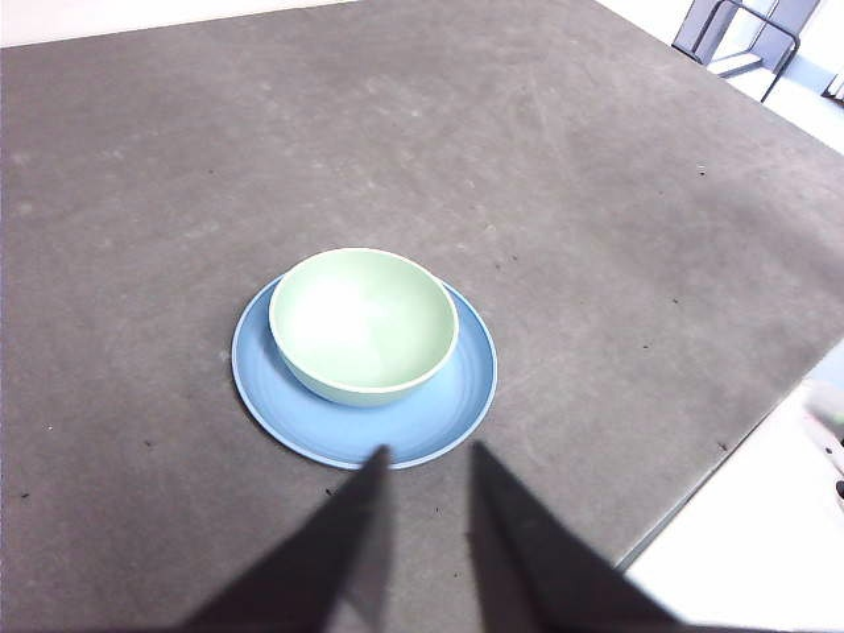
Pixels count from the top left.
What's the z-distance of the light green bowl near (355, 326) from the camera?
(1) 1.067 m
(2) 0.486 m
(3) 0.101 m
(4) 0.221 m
2
